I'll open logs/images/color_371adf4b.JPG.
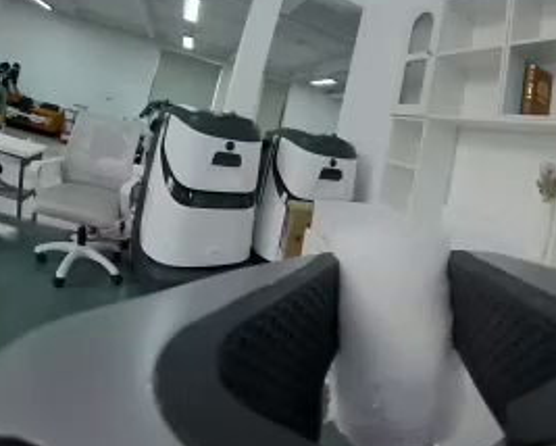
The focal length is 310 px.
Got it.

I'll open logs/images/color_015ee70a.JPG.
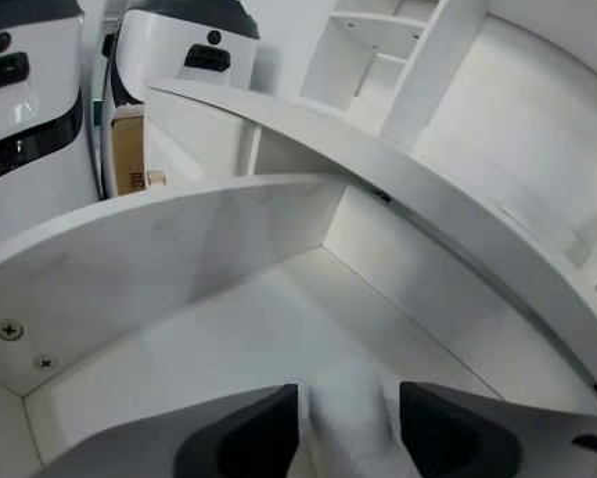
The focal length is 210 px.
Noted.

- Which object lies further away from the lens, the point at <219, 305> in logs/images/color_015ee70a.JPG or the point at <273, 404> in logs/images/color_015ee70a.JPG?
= point at <219, 305> in logs/images/color_015ee70a.JPG
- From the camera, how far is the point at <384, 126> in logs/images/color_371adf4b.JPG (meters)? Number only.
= 2.03
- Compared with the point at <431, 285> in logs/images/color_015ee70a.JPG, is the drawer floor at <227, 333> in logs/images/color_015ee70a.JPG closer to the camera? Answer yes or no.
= Yes.
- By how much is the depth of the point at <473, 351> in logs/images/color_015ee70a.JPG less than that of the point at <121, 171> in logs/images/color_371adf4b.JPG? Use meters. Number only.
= 1.94
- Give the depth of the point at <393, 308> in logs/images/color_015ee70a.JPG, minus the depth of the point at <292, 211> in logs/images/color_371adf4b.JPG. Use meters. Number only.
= -1.53
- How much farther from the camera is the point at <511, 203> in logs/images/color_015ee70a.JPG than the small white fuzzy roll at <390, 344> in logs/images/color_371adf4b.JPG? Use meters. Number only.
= 0.27
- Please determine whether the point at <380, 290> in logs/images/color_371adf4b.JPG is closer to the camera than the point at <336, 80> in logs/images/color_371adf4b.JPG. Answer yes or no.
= Yes.
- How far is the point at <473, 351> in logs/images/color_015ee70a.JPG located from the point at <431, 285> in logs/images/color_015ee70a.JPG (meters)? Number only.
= 0.08
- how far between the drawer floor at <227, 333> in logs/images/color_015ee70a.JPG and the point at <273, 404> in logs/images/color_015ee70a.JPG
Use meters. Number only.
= 0.08
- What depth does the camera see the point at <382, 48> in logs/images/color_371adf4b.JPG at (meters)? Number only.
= 2.07
